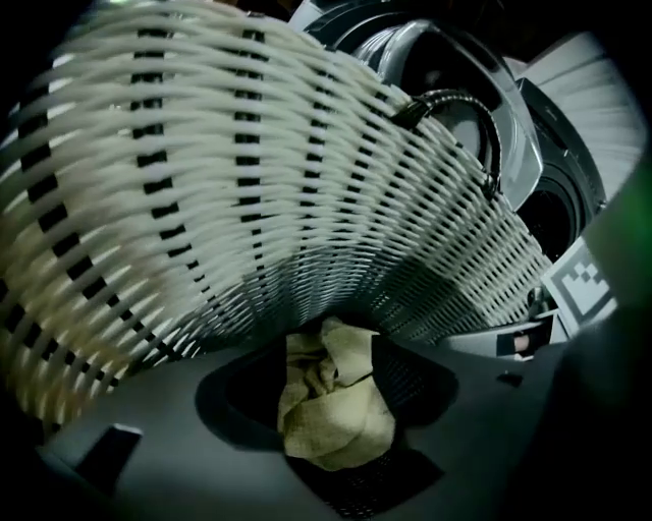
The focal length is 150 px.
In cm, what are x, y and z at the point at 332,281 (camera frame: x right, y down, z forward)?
(0.7, 2.2, 17.6)

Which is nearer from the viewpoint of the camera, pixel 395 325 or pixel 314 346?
pixel 314 346

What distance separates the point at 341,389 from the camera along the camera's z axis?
0.165 metres

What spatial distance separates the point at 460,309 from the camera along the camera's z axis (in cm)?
18.0

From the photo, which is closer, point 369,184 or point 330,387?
point 369,184

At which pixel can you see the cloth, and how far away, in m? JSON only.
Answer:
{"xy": [331, 402], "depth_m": 0.154}

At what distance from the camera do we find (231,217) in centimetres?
6.4

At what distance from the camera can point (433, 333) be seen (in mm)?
219

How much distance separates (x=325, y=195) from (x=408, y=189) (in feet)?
0.254

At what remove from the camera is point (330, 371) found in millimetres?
161

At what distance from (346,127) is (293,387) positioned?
247mm

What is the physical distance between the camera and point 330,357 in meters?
0.171

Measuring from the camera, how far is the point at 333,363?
0.165 m

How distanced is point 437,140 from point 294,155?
0.116m

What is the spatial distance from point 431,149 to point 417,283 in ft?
0.542

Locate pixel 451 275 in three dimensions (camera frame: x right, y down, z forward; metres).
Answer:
(0.171, 0.018, 0.174)

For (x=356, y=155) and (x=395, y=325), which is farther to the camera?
(x=395, y=325)

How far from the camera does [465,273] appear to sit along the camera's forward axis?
0.165 meters
